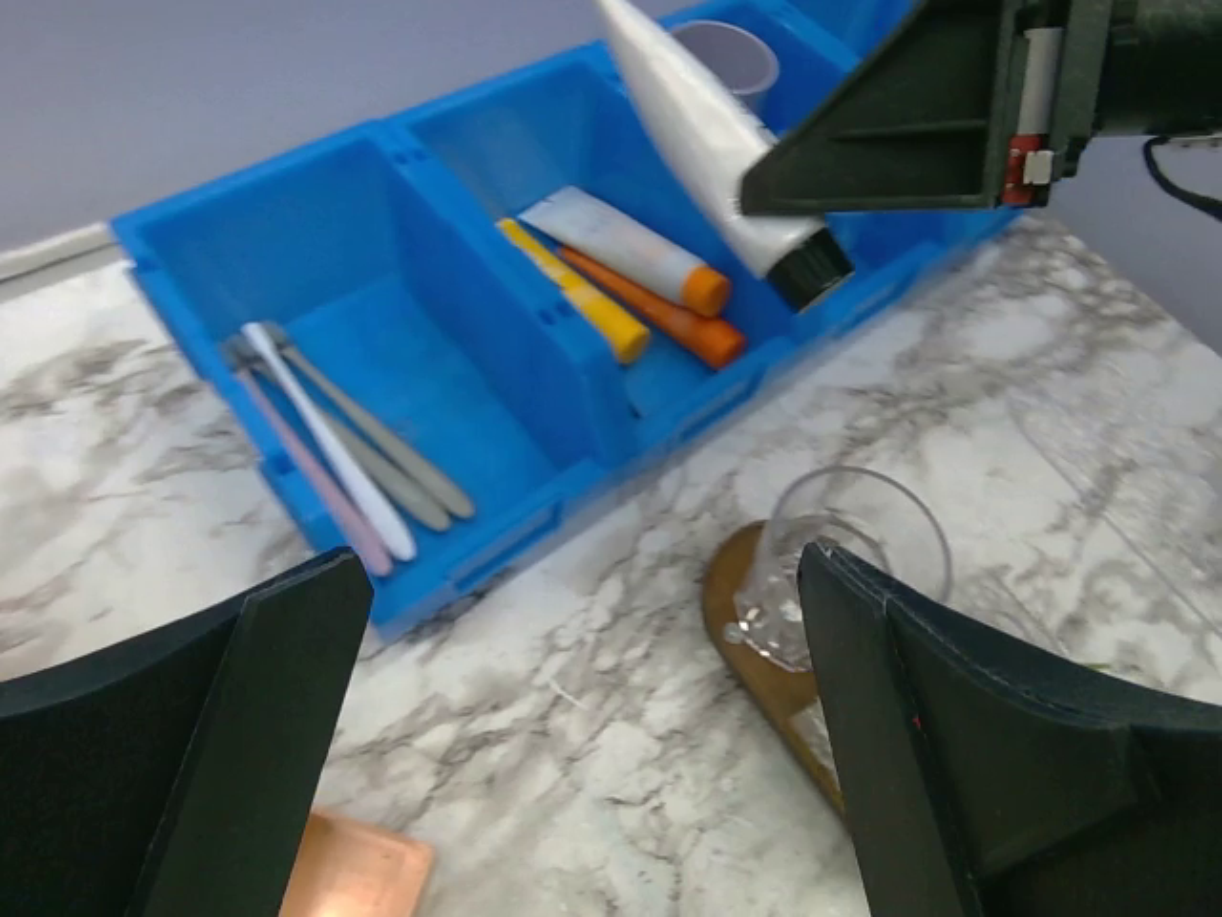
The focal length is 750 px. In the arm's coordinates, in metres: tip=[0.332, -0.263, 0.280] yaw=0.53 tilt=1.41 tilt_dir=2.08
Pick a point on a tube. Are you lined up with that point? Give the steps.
Tube: at (707, 134)
Going straight down, the gripper lands at: (529, 772)
Error right in the image ≈ 0.044 m
Error up in the image ≈ 0.174 m
Image right, in the arm's axes = (cos(yaw), sin(yaw)) = (cos(0.53), sin(0.53)) = (0.863, 0.506)
Image up, in the arm's axes = (-sin(yaw), cos(yaw)) = (-0.506, 0.863)
Move = error right * image right + error up * image up = 0.044 * (0.863, 0.506) + 0.174 * (-0.506, 0.863) = (-0.050, 0.172) m
Goal = tip + move = (0.332, -0.263) + (-0.050, 0.172) = (0.282, -0.091) m
Length of the move = sqrt((-0.050)^2 + 0.172^2) = 0.179 m
Lined up (within 0.02 m)? 0.179 >= 0.02, so no
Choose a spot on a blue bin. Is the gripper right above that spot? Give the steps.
Blue bin: at (358, 239)
Going straight down, the gripper lands at: (529, 772)
Error right in the image ≈ -0.124 m
Error up in the image ≈ 0.300 m
Image right, in the arm's axes = (cos(yaw), sin(yaw)) = (cos(0.53), sin(0.53)) = (0.863, 0.506)
Image up, in the arm's axes = (-sin(yaw), cos(yaw)) = (-0.506, 0.863)
Move = error right * image right + error up * image up = -0.124 * (0.863, 0.506) + 0.300 * (-0.506, 0.863) = (-0.259, 0.196) m
Goal = tip + move = (0.332, -0.263) + (-0.259, 0.196) = (0.073, -0.067) m
Length of the move = sqrt((-0.259)^2 + 0.196^2) = 0.325 m
Lined up (within 0.02 m)? 0.325 >= 0.02, so no
